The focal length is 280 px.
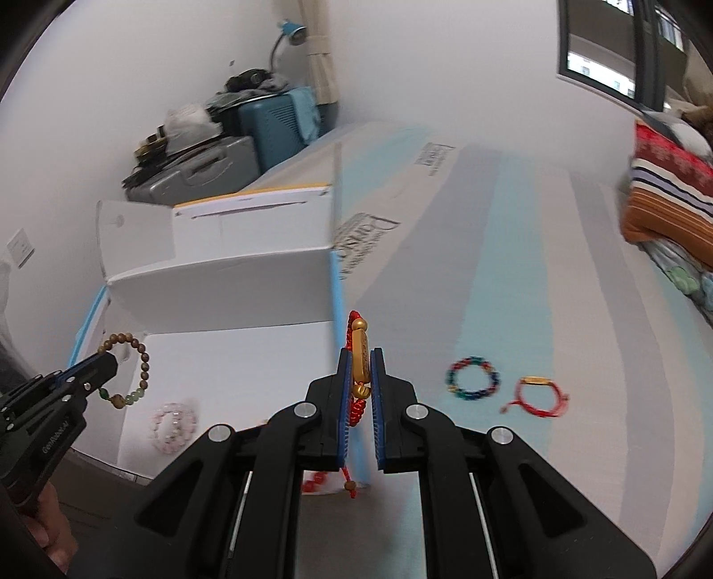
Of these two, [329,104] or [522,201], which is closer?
[522,201]

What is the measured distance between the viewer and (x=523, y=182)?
73.4 cm

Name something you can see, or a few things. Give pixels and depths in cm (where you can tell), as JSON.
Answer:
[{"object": "pink bead bracelet", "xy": [174, 427]}, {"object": "multicoloured bead bracelet", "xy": [473, 377]}, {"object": "gold charm", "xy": [359, 364], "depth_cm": 11.4}, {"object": "striped mattress", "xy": [557, 267], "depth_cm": 45.5}]

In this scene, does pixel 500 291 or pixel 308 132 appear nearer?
pixel 500 291

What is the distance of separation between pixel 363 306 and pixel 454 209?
37.5 cm

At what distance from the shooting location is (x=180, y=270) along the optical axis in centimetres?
27.1

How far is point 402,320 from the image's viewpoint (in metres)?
0.370

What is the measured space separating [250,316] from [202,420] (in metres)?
0.150

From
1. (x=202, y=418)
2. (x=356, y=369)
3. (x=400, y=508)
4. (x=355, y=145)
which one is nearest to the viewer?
(x=356, y=369)

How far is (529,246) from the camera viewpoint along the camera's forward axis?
0.504 m

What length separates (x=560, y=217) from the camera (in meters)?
0.603

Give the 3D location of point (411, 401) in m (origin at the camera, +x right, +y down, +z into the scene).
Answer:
(0.016, 0.036, 0.083)

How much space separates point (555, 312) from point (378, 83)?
1123mm

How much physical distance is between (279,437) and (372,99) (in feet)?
4.254

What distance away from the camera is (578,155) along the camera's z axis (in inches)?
29.74

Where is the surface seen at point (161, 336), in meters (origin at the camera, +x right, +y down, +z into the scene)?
(-0.312, 0.071, 0.337)

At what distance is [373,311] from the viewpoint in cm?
38.1

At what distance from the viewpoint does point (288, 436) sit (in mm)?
63
